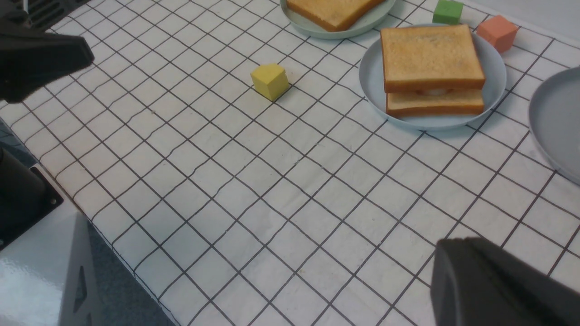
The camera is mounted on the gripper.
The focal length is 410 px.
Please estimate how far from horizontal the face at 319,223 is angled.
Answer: Roughly 0°
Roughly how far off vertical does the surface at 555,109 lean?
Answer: Roughly 86°
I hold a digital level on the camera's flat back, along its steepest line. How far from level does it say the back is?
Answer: Roughly 34°
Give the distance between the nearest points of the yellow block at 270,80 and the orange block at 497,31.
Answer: Roughly 26.8cm
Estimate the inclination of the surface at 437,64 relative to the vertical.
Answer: Roughly 82°
